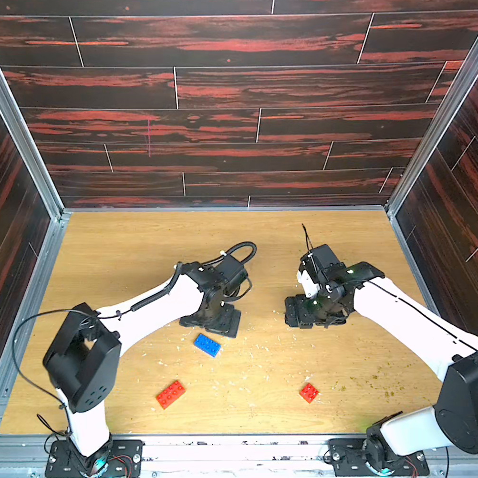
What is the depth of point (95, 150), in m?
1.06
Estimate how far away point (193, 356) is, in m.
0.90
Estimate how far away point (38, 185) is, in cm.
113.8
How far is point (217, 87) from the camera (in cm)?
90.1
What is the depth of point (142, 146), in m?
1.04
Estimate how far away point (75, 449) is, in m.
0.63
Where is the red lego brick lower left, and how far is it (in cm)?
(172, 393), 82.9 cm
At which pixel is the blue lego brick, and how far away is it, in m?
(202, 343), 0.903 m
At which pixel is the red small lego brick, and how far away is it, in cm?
(309, 393), 82.5 cm
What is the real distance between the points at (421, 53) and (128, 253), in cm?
95.7
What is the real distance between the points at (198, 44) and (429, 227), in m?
0.84
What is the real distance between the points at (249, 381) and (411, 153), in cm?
84.6
